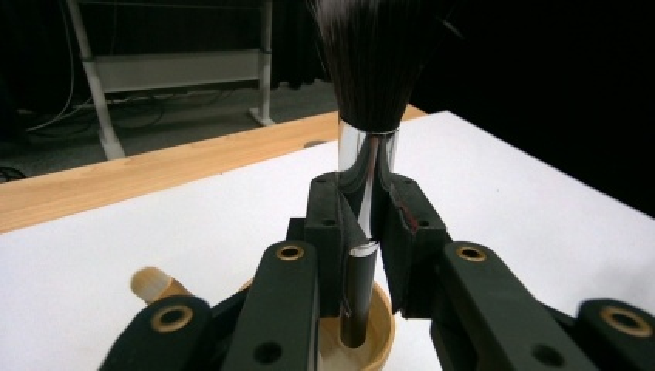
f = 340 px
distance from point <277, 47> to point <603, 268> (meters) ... 2.07
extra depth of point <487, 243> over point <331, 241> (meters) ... 0.24
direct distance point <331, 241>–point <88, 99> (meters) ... 1.93
